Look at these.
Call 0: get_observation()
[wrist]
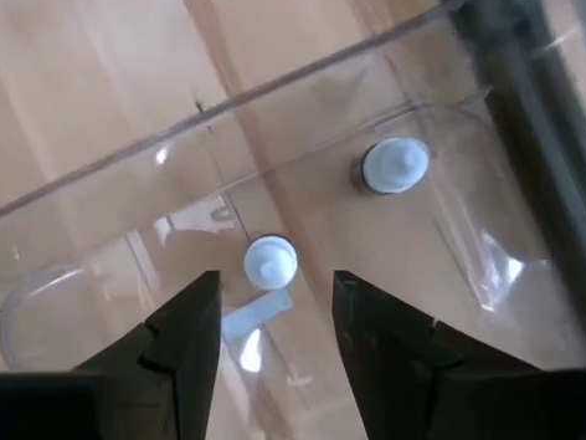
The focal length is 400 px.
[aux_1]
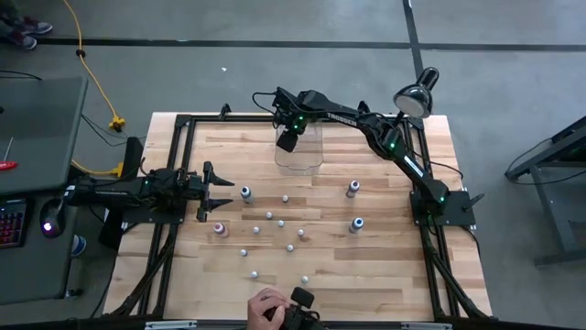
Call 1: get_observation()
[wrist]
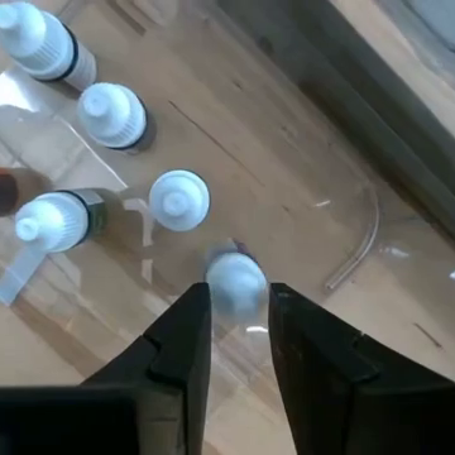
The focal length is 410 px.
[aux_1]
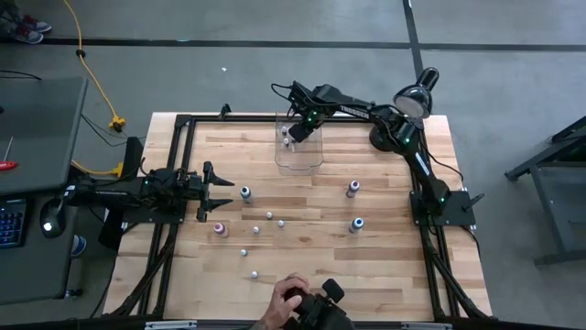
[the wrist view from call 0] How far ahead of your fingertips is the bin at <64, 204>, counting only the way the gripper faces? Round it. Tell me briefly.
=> 3 in.
